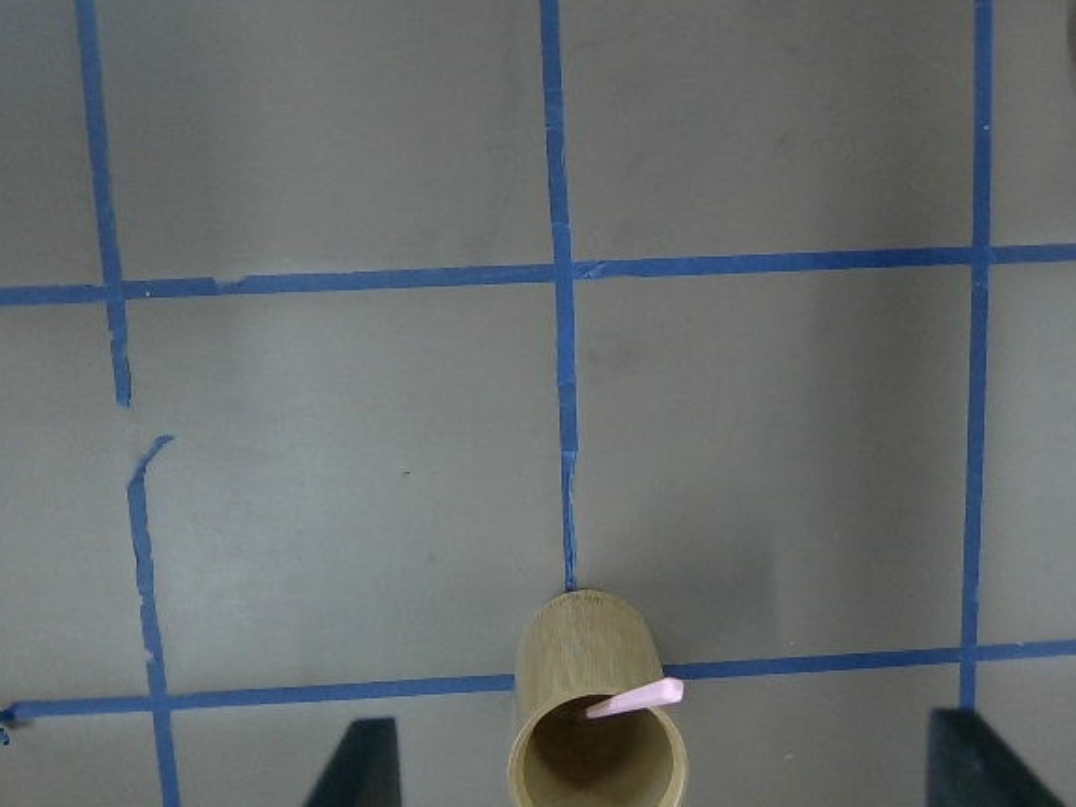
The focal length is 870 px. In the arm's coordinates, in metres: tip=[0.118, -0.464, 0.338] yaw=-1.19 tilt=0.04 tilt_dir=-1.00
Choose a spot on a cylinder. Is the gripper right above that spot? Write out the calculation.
Cylinder: pixel (597, 751)
Spot straight below the gripper: (592, 469)
Gap right in the picture ≈ -0.002 m
Gap up in the picture ≈ -0.145 m
Picture right, in the arm's axes = (cos(yaw), sin(yaw)) = (cos(-1.19), sin(-1.19)) = (0.372, -0.928)
Picture up, in the arm's axes = (-sin(yaw), cos(yaw)) = (0.928, 0.372)
Move = gap right × picture right + gap up × picture up = -0.002 × (0.372, -0.928) + (-0.145) × (0.928, 0.372) = (-0.135, -0.052) m
Target = tip + move = (0.118, -0.464) + (-0.135, -0.052) = (-0.017, -0.516) m
Length of the move = √((-0.135)² + (-0.052)²) = 0.145 m
Lined up (within 0.02 m)? 0.145 ≥ 0.02, so no
